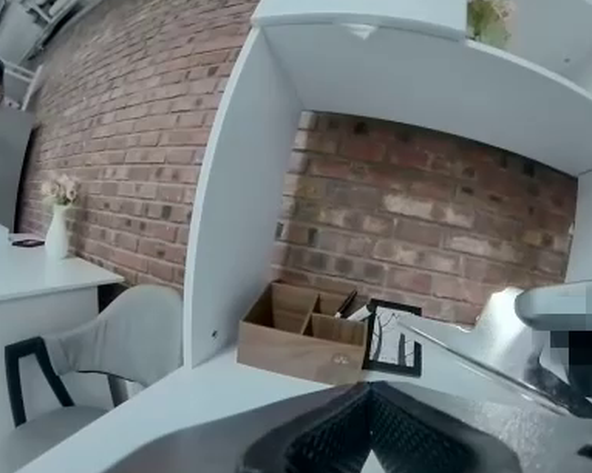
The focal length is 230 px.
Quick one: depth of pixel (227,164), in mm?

It's roughly 342 millimeters from the lens.

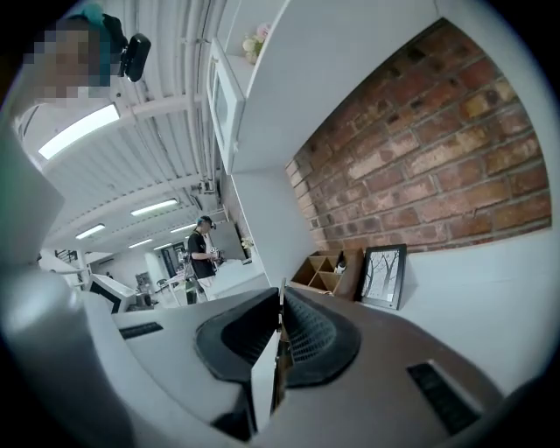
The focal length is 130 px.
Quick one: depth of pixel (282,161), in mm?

It's roughly 517 millimeters from the lens.

